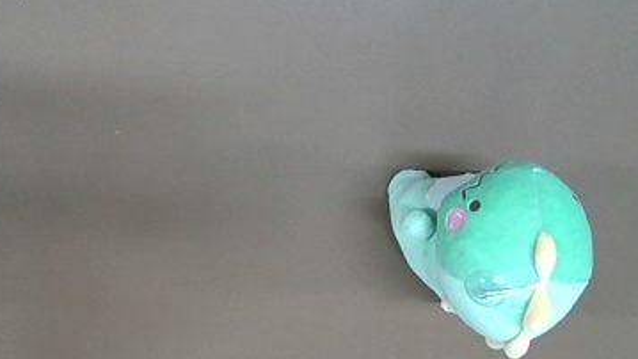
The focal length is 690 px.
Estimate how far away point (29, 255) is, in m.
0.63
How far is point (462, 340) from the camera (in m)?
0.65
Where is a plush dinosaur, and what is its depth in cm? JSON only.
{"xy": [496, 239], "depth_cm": 44.5}
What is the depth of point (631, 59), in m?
0.58
